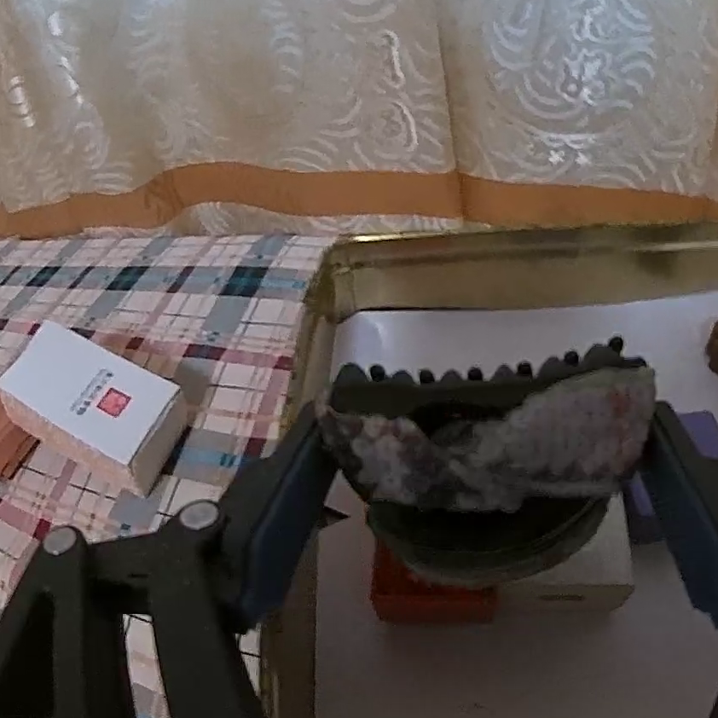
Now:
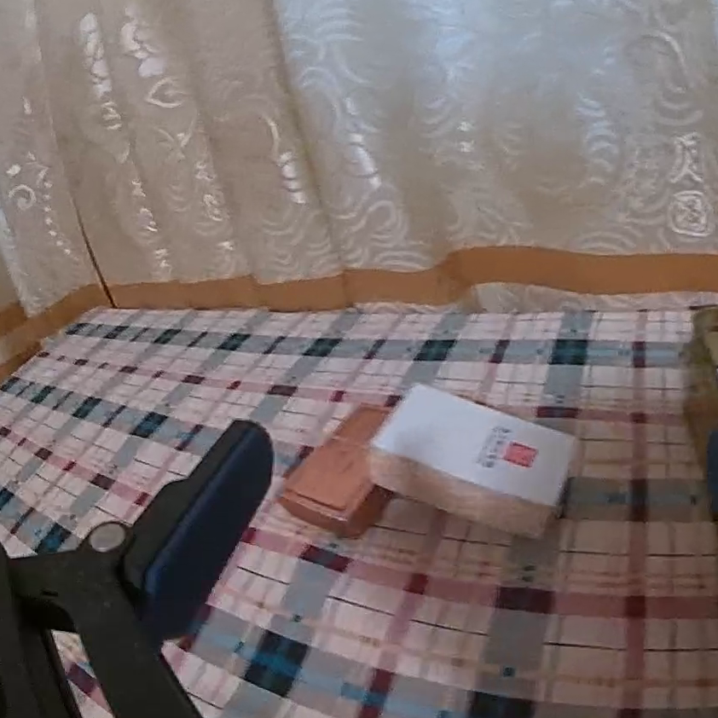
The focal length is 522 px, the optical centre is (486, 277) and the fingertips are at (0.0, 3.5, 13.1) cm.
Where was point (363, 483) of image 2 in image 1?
[7, 423]
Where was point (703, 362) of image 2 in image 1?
[321, 304]
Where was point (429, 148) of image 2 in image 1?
[134, 64]
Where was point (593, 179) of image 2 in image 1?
[280, 87]
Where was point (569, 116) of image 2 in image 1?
[255, 19]
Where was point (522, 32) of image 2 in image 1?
out of view
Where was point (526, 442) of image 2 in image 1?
[123, 389]
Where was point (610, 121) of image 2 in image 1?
[293, 22]
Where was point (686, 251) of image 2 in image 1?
[389, 168]
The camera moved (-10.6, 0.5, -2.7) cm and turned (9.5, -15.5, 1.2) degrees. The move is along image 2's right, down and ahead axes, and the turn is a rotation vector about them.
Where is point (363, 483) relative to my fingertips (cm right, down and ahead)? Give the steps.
Match in image 1: (7, 423)
Lens distortion: too large to triangulate
Depth by eye ~ 20.8 cm
Right of the camera ~ -5.3 cm
Down from the camera ~ 8.9 cm
From the fingertips = (right, down, depth) - fingertips = (-5.3, 8.9, 20.8) - (0.0, 3.5, 13.1) = (-5.3, 5.4, 7.7) cm
Is that point where the fingertips would close? no
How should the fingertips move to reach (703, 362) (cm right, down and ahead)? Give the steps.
Match in image 1: (321, 304)
Lens distortion: too large to triangulate
Depth by eye ~ 20.9 cm
Right of the camera ~ 9.4 cm
Down from the camera ~ 3.7 cm
From the fingertips = (right, down, depth) - fingertips = (9.4, 3.7, 20.9) - (0.0, 3.5, 13.1) = (9.4, 0.2, 7.8) cm
Is that point where the fingertips would close? no
